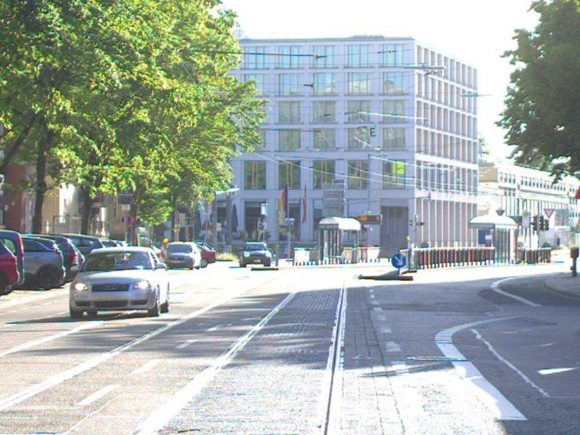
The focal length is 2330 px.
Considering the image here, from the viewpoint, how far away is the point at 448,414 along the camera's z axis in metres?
19.8

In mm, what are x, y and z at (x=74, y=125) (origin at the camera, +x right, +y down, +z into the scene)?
(-7323, -3100, 79491)

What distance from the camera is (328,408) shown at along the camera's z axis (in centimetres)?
2006

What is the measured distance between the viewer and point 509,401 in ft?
69.6

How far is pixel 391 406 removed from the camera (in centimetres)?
2034

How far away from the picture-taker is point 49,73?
6553 centimetres

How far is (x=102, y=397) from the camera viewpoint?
21.6m

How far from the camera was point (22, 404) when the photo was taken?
20566mm

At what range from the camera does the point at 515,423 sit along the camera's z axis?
737 inches

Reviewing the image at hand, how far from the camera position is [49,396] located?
21.5 metres
